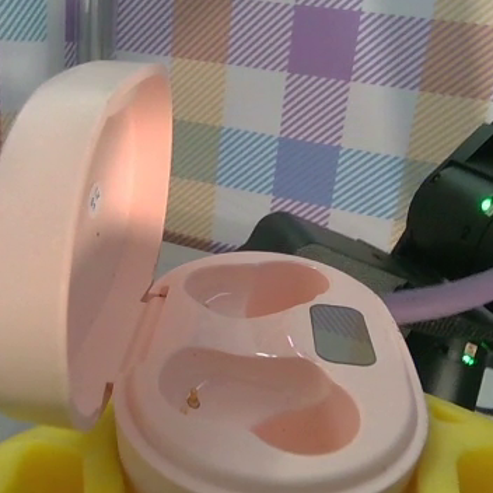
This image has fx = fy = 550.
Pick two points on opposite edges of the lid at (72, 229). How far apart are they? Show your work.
Real size ~ 4.1 cm
Endpoints: (42, 424), (98, 62)
Apparent size = sqrt((98 - 42)**2 + (424 - 62)**2) = 366 px
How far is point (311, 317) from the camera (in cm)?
7.8
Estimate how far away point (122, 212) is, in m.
0.09
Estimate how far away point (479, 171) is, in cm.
23.8
